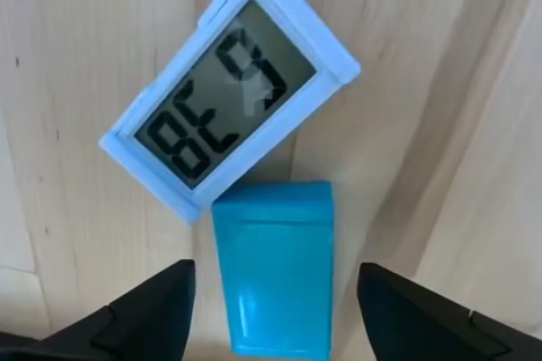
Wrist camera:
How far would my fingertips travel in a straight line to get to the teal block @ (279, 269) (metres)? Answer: ~0.005 m.
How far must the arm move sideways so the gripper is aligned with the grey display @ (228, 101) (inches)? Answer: Left by 0.5 in.
